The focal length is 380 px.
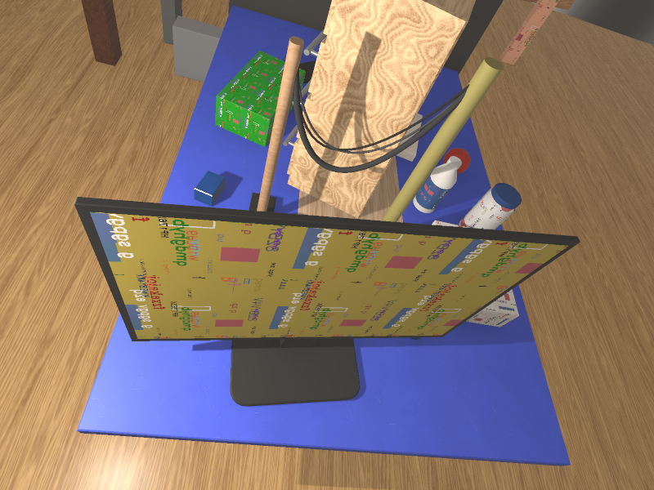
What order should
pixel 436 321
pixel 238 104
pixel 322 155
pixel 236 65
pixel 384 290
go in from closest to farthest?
pixel 384 290
pixel 436 321
pixel 322 155
pixel 238 104
pixel 236 65

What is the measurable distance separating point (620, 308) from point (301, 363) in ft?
7.389

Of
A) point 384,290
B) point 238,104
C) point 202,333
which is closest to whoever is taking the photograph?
point 384,290

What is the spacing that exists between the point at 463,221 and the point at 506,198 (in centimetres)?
12.8

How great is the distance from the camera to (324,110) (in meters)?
0.711

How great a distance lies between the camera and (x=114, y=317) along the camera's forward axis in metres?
1.405

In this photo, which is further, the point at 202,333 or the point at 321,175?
the point at 321,175

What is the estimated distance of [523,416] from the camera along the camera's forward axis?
0.728 meters

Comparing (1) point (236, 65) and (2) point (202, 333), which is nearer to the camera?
(2) point (202, 333)

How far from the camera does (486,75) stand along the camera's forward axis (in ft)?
1.678

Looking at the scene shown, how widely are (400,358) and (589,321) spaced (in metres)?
1.814

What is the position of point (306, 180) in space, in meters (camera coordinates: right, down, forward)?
(-0.047, -0.144, 0.861)

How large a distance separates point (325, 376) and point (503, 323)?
16.15 inches

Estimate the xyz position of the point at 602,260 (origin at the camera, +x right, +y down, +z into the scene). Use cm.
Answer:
(167.3, 9.2, 233.0)

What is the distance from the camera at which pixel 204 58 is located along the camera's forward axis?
6.980 ft

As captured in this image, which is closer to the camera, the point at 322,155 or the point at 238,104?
the point at 322,155

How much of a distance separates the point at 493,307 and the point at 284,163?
22.23 inches

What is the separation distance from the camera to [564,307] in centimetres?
203.2

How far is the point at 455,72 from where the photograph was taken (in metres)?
1.414

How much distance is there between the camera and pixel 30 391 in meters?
1.216

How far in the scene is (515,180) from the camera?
254.2cm

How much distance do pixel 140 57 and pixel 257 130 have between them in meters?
1.803

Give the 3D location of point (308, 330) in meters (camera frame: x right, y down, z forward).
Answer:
(-0.028, 0.129, 0.578)
